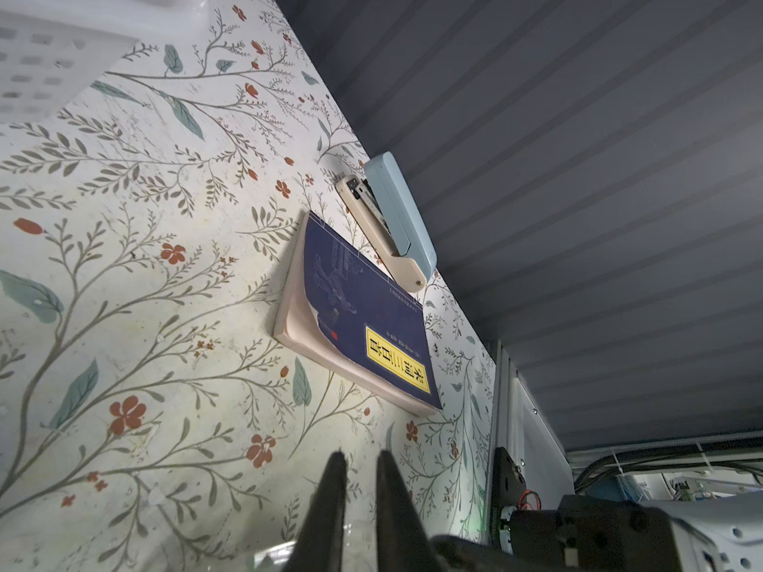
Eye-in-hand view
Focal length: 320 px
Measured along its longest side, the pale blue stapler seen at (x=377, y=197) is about 135 mm.
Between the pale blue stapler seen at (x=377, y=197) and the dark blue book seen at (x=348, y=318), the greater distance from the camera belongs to the pale blue stapler.
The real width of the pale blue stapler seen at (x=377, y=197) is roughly 63 mm.
